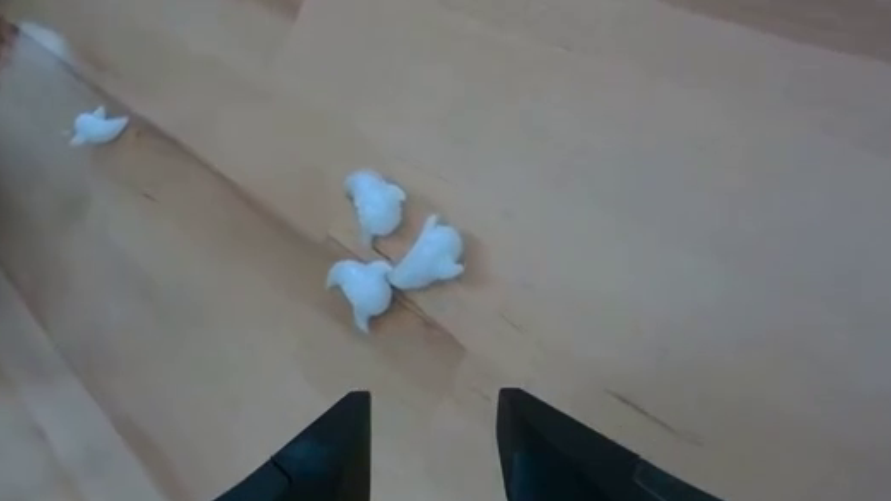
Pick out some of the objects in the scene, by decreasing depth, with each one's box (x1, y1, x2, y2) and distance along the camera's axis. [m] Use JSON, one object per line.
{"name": "white ghost figurine", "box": [70, 106, 130, 146], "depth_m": 0.296}
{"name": "white ghost figurine", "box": [344, 170, 406, 247], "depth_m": 0.187}
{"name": "white ghost figurine", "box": [327, 261, 392, 333], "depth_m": 0.186}
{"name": "white ghost figurine", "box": [389, 214, 464, 290], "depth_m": 0.172}

